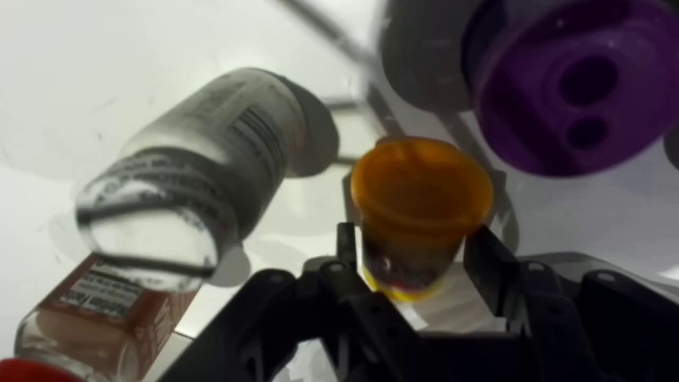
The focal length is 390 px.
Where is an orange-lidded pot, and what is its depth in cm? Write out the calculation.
Position in the image: (420, 183)
Edges: (353, 173), (458, 248)
Span in pixels = √((458 − 353)² + (248 − 173)²) = 129 px
Physical span ≈ 4.7 cm
Distance = focal length × physical span / span in pixels = 390 × 4.7 / 129 = 14.2 cm
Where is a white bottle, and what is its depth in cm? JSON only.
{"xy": [173, 206], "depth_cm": 9.2}
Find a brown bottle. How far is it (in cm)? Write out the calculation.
Position in the image: (95, 332)
Edges: (42, 301), (162, 346)
Span in pixels = √((162 − 42)² + (346 − 301)²) = 128 px
Physical span ≈ 5.2 cm
Distance = focal length × physical span / span in pixels = 390 × 5.2 / 128 = 15.8 cm
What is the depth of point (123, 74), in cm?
17.0
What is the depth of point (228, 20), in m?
0.15
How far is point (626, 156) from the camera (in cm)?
9.7
